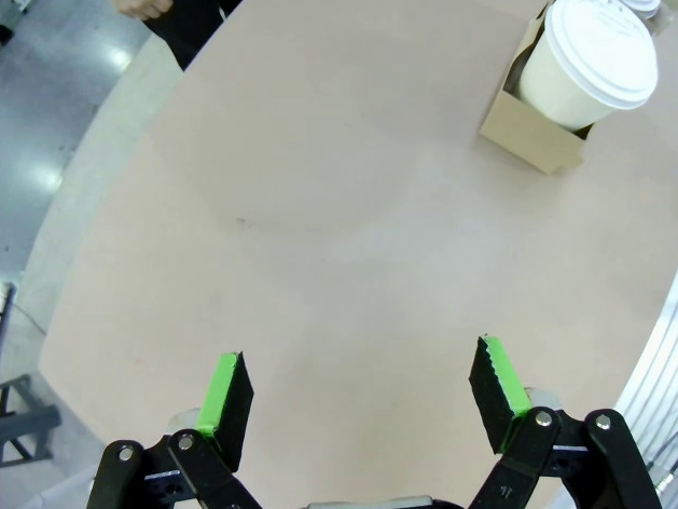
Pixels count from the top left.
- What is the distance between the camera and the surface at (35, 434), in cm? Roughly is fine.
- 140 cm
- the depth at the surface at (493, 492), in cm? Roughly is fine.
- 7 cm
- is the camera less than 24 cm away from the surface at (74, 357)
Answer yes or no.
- No
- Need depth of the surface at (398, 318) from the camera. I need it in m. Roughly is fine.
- 0.36 m
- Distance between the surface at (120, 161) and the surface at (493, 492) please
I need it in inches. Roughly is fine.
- 69 in
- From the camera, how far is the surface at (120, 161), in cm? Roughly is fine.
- 145 cm
